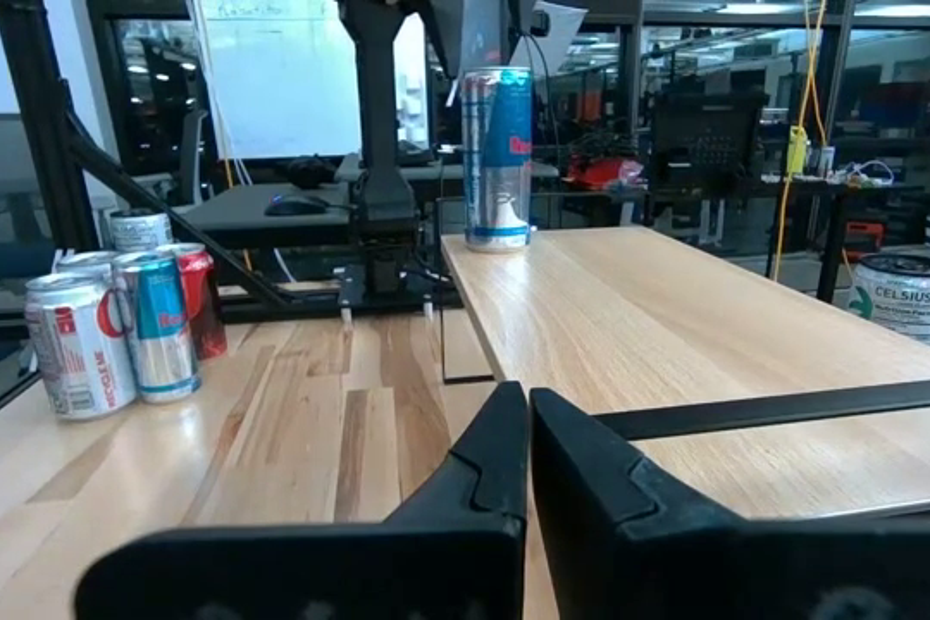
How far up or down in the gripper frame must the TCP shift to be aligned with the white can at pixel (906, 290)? 2.1 inches down
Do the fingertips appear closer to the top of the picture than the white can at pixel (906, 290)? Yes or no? no
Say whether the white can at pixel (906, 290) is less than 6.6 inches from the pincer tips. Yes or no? no
